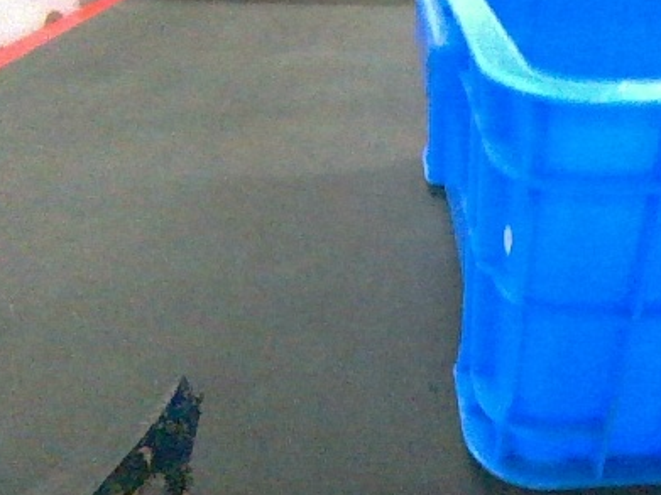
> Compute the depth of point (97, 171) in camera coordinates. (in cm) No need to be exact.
approx. 55 centimetres
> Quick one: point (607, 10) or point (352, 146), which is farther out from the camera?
point (352, 146)
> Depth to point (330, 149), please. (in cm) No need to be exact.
approx. 56 centimetres
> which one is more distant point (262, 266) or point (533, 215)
point (262, 266)
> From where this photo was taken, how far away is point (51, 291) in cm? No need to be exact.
approx. 41 centimetres
